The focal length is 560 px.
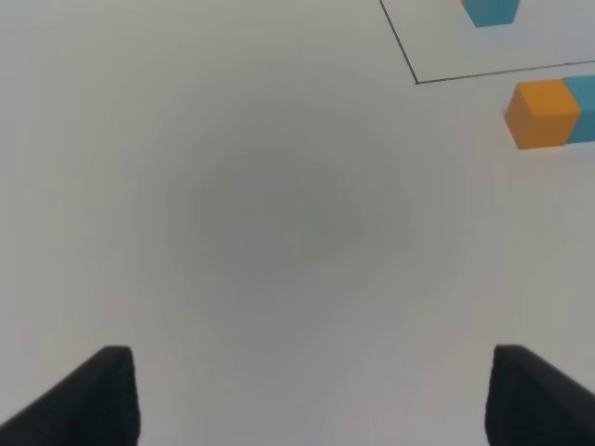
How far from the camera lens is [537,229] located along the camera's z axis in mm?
415

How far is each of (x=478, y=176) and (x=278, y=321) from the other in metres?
0.20

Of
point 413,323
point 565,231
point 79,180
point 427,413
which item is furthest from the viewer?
point 79,180

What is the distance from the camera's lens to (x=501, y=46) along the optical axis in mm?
542

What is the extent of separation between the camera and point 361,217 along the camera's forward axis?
1.391 feet

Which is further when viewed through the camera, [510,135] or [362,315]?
[510,135]

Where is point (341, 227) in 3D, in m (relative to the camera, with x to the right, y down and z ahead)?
(0.034, 0.005, 0.420)

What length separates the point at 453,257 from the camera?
0.40m

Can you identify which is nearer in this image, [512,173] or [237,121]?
[512,173]

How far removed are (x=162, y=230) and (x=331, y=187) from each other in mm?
134

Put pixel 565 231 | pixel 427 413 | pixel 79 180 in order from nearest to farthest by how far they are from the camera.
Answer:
pixel 427 413 < pixel 565 231 < pixel 79 180

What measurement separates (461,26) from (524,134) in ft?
0.52

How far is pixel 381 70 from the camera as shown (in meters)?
0.52

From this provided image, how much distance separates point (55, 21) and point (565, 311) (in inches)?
21.08

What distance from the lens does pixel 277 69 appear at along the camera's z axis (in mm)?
528

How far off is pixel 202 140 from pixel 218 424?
236mm

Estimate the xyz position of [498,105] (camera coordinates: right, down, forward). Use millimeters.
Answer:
(176, -99, 494)

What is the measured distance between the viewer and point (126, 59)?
54.0 centimetres

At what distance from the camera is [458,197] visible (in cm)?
43.4

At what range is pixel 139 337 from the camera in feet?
1.22

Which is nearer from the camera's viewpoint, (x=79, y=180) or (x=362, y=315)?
(x=362, y=315)

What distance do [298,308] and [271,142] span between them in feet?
0.51

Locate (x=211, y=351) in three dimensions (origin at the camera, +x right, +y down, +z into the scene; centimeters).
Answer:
(-5.5, 8.5, 36.5)
